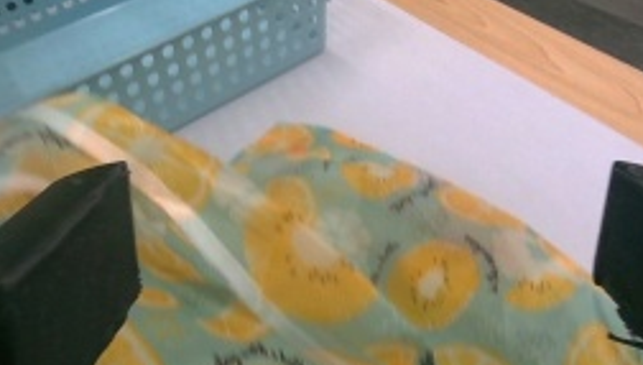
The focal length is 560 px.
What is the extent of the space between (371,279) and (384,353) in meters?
0.044

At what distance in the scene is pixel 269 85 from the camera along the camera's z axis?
17.14 inches

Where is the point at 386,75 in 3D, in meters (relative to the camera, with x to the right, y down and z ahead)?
(0.052, -0.085, 0.438)

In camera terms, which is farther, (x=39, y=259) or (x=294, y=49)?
(x=294, y=49)

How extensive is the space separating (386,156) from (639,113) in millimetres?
222

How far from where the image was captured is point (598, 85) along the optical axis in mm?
445

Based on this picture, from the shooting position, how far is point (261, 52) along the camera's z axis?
0.410 metres

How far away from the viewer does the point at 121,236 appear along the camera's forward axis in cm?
8.8

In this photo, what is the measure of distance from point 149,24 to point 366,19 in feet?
0.646

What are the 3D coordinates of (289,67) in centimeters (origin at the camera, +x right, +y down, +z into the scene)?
(-2.6, -9.2, 44.2)

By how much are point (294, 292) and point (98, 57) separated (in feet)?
1.039

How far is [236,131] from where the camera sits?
0.404 metres

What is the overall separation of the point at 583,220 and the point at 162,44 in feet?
0.920

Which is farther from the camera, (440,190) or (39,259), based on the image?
(440,190)

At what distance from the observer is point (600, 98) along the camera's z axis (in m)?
0.434

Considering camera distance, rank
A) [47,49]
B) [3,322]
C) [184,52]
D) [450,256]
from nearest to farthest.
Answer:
[3,322], [450,256], [184,52], [47,49]

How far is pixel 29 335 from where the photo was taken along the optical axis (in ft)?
0.209

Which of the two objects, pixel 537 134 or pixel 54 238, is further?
pixel 537 134

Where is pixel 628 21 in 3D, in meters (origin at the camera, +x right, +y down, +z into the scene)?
(0.883, -0.463, 1.574)

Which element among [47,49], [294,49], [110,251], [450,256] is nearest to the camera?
[110,251]

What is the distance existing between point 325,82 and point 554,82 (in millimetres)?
187

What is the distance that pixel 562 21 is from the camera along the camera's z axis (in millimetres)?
1595

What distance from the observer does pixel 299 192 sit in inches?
12.79
